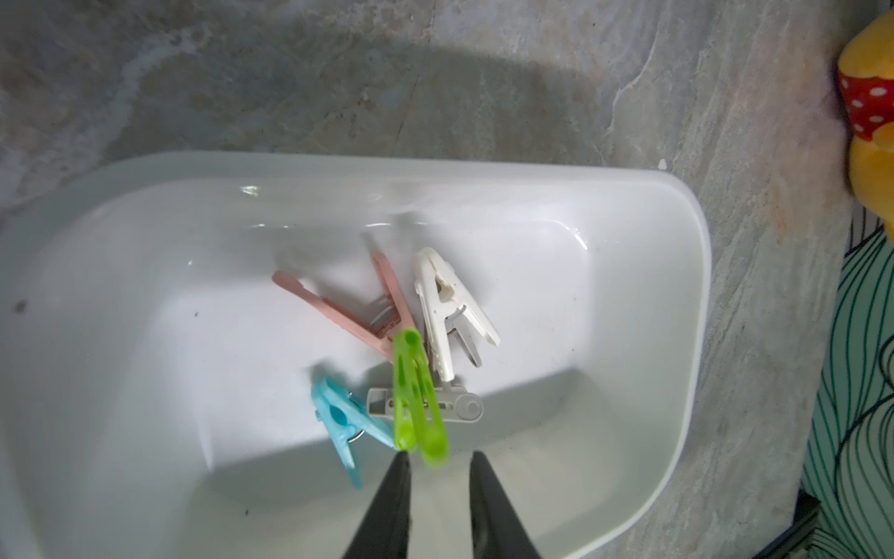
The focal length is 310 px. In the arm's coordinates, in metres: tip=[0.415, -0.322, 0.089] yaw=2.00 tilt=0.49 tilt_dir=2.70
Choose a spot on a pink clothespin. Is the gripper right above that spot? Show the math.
Pink clothespin: at (377, 338)
Where the gripper would land: (386, 365)
Offset right in the picture ≈ -0.006 m
Offset up in the picture ≈ 0.017 m
Picture right, in the arm's axes = (cos(yaw), sin(yaw)) = (cos(2.00), sin(2.00)) = (-0.416, 0.909)
Picture up, in the arm's axes = (-sin(yaw), cos(yaw)) = (-0.909, -0.416)
Move = offset right × picture right + offset up × picture up = -0.006 × (-0.416, 0.909) + 0.017 × (-0.909, -0.416) = (-0.013, -0.013) m
New position = tip + move = (0.415, -0.322) + (-0.013, -0.013) = (0.402, -0.335) m
Distance to move = √((-0.013)² + (-0.013)²) = 0.018 m
Lined up (within 0.02 m)? 0.018 < 0.02, so yes
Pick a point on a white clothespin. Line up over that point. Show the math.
White clothespin: at (448, 303)
Where the gripper would land: (386, 365)
Offset right in the picture ≈ 0.026 m
Offset up in the picture ≈ 0.033 m
Picture right, in the arm's axes = (cos(yaw), sin(yaw)) = (cos(2.00), sin(2.00)) = (-0.416, 0.909)
Picture up, in the arm's axes = (-sin(yaw), cos(yaw)) = (-0.909, -0.416)
Move = offset right × picture right + offset up × picture up = 0.026 × (-0.416, 0.909) + 0.033 × (-0.909, -0.416) = (-0.041, 0.010) m
New position = tip + move = (0.415, -0.322) + (-0.041, 0.010) = (0.374, -0.312) m
Distance to move = √((-0.041)² + 0.010²) = 0.042 m
Already lined up (within 0.02 m)? 0.042 ≥ 0.02, so no
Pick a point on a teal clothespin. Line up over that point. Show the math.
Teal clothespin: at (346, 420)
Where the gripper would land: (386, 365)
Offset right in the picture ≈ -0.022 m
Offset up in the picture ≈ -0.022 m
Picture right, in the arm's axes = (cos(yaw), sin(yaw)) = (cos(2.00), sin(2.00)) = (-0.416, 0.909)
Picture up, in the arm's axes = (-sin(yaw), cos(yaw)) = (-0.909, -0.416)
Move = offset right × picture right + offset up × picture up = -0.022 × (-0.416, 0.909) + (-0.022) × (-0.909, -0.416) = (0.029, -0.011) m
New position = tip + move = (0.415, -0.322) + (0.029, -0.011) = (0.444, -0.333) m
Distance to move = √(0.029² + (-0.011)²) = 0.031 m
Already lined up (within 0.02 m)? 0.031 ≥ 0.02, so no
